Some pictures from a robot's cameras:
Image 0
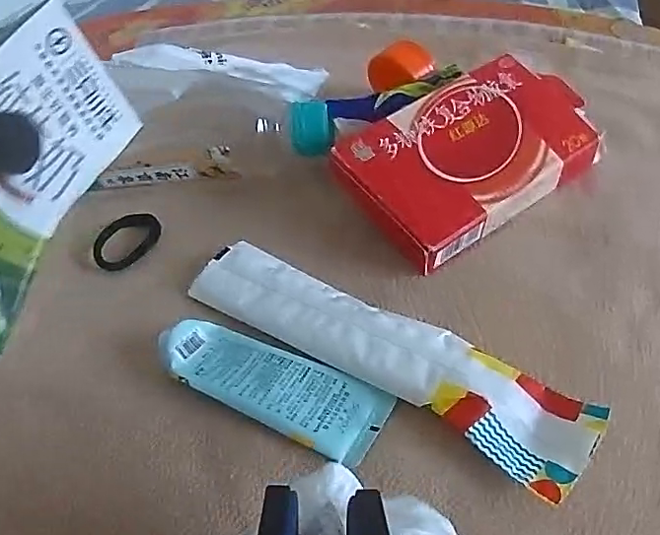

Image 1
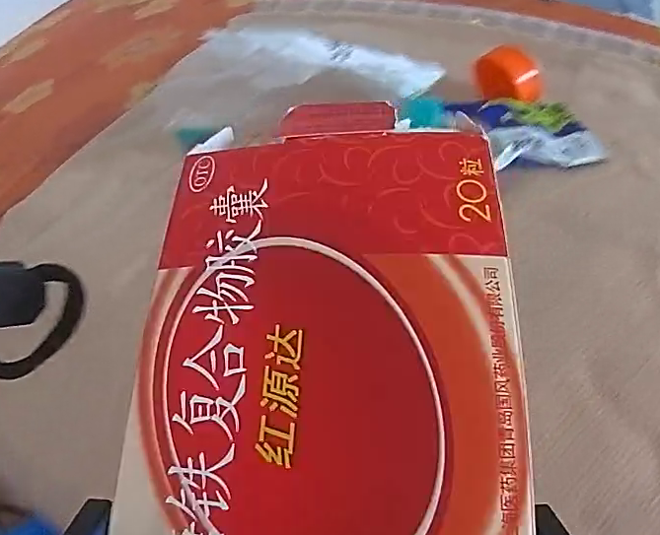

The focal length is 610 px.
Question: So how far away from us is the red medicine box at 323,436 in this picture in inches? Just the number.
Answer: 3.9

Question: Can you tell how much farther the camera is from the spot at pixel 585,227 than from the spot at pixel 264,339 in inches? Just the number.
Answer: 8.4

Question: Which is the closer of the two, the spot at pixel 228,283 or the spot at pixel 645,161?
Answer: spot at pixel 228,283

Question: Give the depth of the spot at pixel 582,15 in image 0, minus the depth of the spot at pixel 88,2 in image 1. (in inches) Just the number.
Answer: -12.5

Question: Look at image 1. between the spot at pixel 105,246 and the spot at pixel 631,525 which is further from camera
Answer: spot at pixel 105,246

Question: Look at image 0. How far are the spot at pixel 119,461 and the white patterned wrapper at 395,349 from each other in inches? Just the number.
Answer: 4.9

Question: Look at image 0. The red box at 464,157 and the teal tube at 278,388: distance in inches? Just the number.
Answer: 5.8

